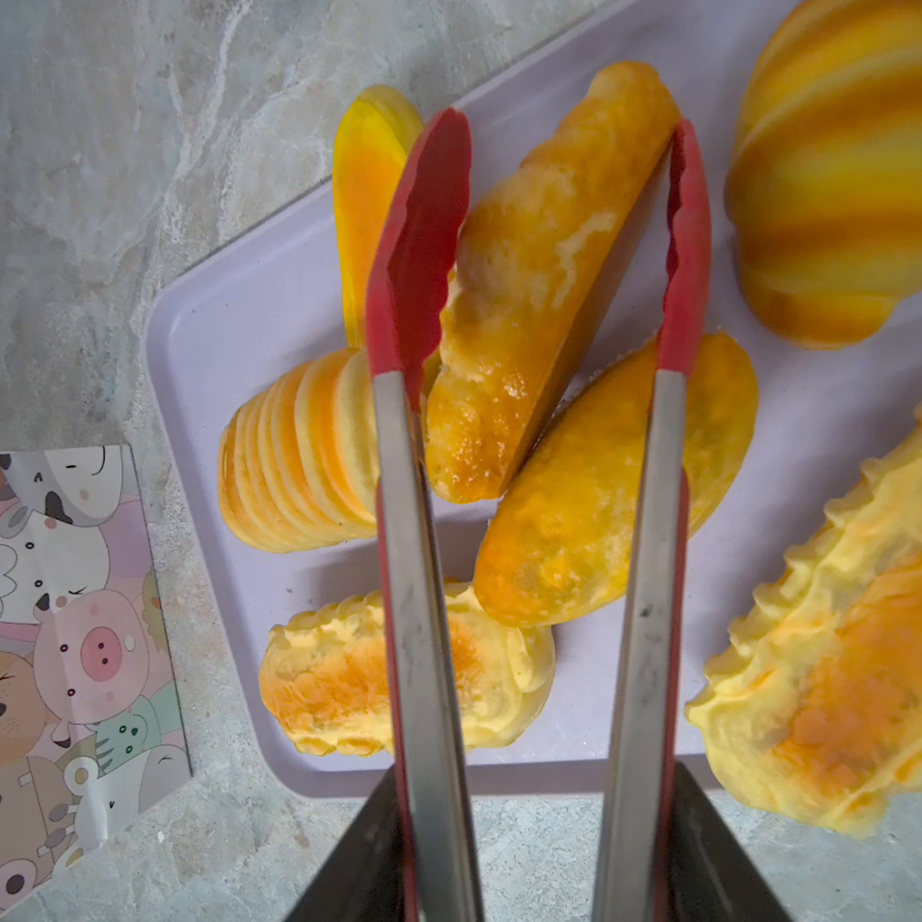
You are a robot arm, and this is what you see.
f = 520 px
Q: Which direction, right or left, gets the half-moon pastry located at column 542, row 280 over to the striped bun located at column 862, row 167?
A) left
B) right
A: B) right
Q: After the gripper moves 5 centimeters in its pointing direction, are the fingertips beyond the point level with the striped bun located at column 862, row 167?
A) Yes
B) No
A: B) No
Q: Which vertical direction in the image should the gripper move in to line up with the striped bun located at column 862, row 167?
A) up
B) down
A: A) up
Q: With this view, which vertical direction should the gripper go to avoid bumping into the half-moon pastry located at column 542, row 280?
A) up
B) down
A: B) down
